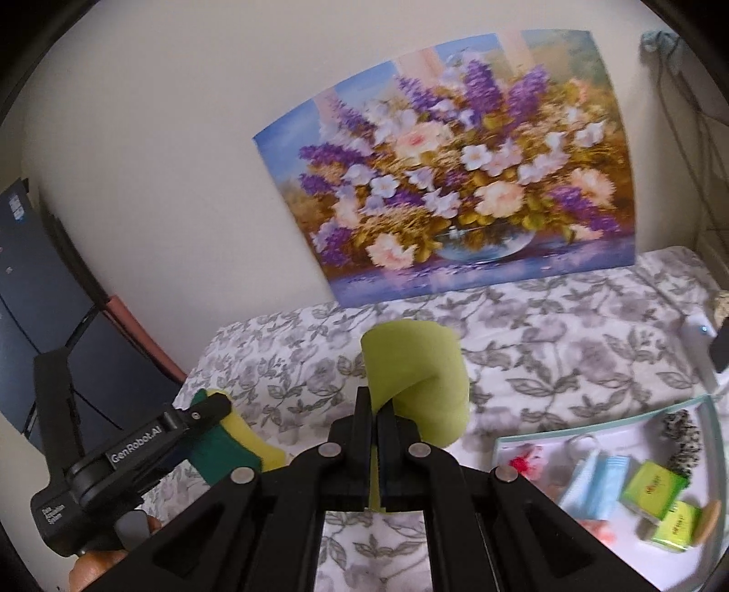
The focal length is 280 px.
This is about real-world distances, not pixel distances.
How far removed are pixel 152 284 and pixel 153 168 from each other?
0.539 m

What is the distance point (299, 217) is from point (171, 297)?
741 mm

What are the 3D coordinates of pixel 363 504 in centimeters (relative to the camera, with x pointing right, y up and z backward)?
(-0.2, -5.3, -6.8)

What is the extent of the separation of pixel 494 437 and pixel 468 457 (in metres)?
0.039

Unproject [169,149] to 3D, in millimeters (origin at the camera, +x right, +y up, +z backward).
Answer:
(-487, 418, -453)

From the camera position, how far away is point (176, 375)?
1.390 metres

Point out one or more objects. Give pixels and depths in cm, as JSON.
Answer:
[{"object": "thin lime-green cloth", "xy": [417, 378], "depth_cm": 11.4}]

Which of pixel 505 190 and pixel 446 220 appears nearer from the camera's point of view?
pixel 505 190

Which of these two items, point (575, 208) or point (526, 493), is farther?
point (575, 208)

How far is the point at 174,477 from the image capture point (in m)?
0.436

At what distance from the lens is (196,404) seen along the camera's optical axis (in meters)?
0.157

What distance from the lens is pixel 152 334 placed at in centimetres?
122.0

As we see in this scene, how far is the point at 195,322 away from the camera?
0.931 metres

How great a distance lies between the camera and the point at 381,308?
0.537 metres

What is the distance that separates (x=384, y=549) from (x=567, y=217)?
0.512 metres

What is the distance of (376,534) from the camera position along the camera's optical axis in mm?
251

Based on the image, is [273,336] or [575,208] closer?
[575,208]

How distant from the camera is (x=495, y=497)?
59 millimetres
